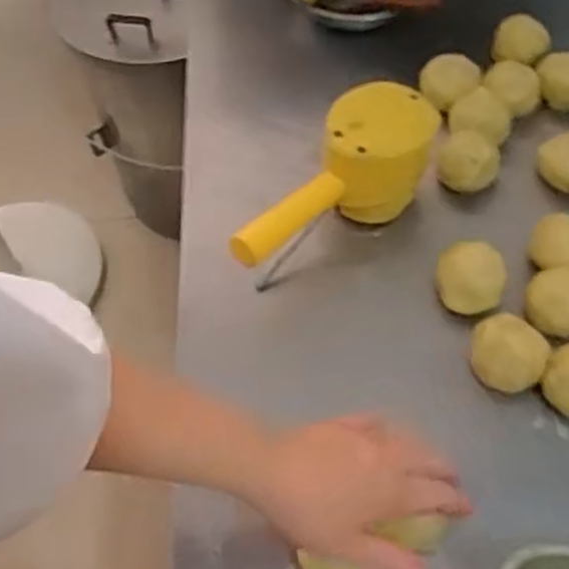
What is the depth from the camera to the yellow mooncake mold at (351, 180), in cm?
65.1
